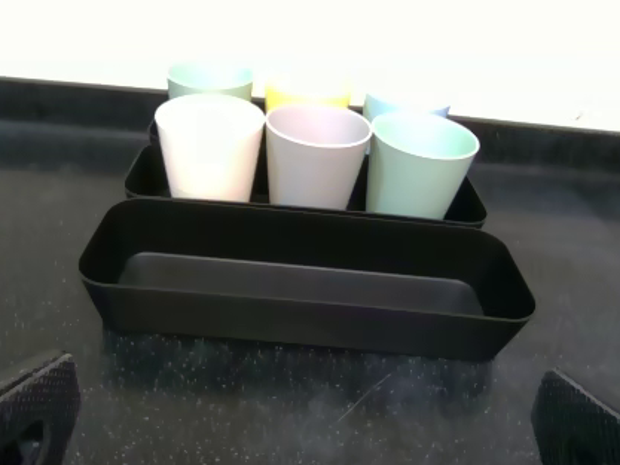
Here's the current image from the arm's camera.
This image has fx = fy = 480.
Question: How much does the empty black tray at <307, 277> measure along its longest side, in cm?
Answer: About 28.5 cm.

